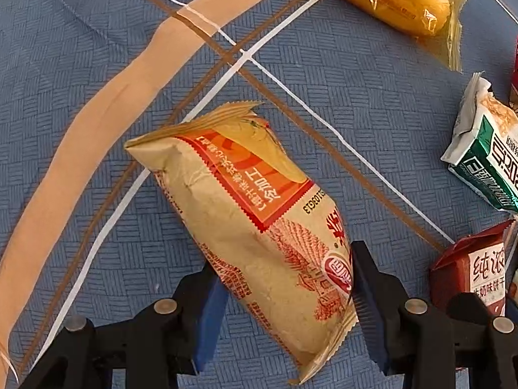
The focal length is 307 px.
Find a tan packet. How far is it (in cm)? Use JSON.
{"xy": [259, 226], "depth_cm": 8.4}
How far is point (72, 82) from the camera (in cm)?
11.9
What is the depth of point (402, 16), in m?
0.145
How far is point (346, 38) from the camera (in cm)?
15.5
